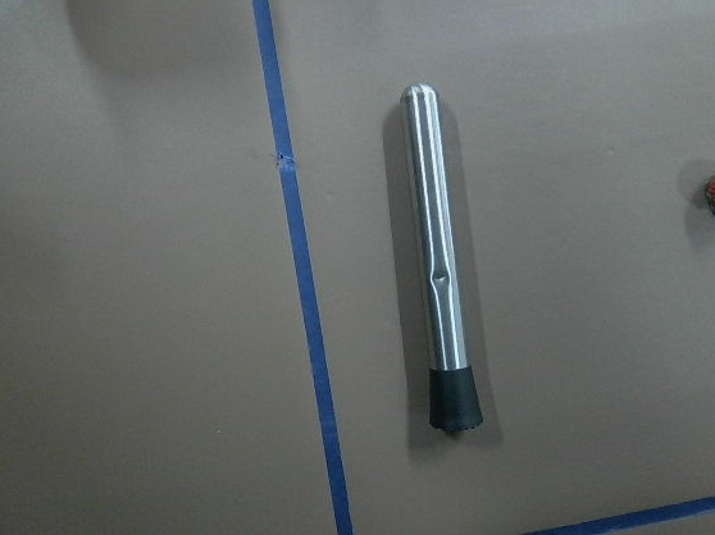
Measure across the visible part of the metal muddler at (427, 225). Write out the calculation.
Real span ≈ 20.6 cm
Opposite edges: (408, 87), (457, 429)
Span in the image = √((457 − 408)² + (429 − 87)²) = 345 px
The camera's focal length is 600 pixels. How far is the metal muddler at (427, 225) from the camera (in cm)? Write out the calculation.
Distance from the camera = focal length × real span ÷ span in the image = 600 × 20.6 ÷ 345 = 35.8 cm
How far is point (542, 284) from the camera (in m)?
0.380
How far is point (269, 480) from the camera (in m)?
0.369
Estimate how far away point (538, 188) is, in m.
0.379
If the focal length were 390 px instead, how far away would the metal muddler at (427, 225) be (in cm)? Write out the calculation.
Distance from the camera = focal length × real span ÷ span in the image = 390 × 20.6 ÷ 345 = 23.3 cm
